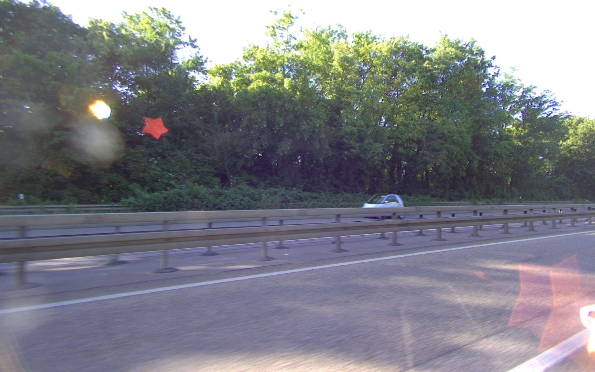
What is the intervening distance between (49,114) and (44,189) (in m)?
4.38

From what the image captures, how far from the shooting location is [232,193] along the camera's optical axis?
2012 centimetres

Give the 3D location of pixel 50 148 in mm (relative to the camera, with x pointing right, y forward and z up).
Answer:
(-14078, 17213, 2177)

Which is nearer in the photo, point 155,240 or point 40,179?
point 155,240

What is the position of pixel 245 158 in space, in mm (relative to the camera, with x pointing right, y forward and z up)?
(-4217, 23873, 2236)

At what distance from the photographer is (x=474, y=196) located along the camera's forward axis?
3998 centimetres

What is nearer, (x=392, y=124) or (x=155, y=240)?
(x=155, y=240)

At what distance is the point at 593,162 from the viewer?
2063 inches

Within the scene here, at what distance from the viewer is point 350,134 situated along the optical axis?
26.4 metres

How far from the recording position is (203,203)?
1873cm

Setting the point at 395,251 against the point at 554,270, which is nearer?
the point at 554,270

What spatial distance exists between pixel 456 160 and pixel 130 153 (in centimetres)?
3054

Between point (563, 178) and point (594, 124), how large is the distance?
9.89m

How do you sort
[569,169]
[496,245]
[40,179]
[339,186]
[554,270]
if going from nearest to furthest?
[554,270] → [496,245] → [40,179] → [339,186] → [569,169]

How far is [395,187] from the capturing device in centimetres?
3386

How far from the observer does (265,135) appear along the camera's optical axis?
22899mm

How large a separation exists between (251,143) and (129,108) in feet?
32.4

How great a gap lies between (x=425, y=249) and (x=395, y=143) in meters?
26.4

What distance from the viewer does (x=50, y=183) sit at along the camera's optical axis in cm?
1781

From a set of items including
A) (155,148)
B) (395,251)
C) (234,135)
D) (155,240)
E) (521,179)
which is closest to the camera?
(155,240)

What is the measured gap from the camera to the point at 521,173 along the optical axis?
44371 millimetres

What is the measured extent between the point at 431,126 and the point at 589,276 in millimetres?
29548

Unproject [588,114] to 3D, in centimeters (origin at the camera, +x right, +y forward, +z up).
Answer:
(4808, 5074, 1176)
